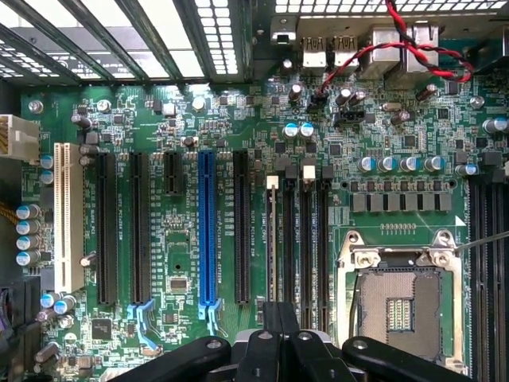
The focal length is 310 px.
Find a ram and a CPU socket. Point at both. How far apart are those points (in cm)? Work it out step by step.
Ram: at (273, 239), depth: about 18.6 cm
CPU socket: at (402, 302), depth: about 19.0 cm
Offset in the image plane: about 8.8 cm
Depth offset = 19.0 - 18.6 = 0.4 cm
Distance = sqrt(offset in the image plane^2 + depth offset^2) = sqrt(8.8^2 + 0.4^2) = 8.8 cm
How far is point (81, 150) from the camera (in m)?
0.180
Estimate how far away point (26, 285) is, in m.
0.180
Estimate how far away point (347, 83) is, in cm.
19.1
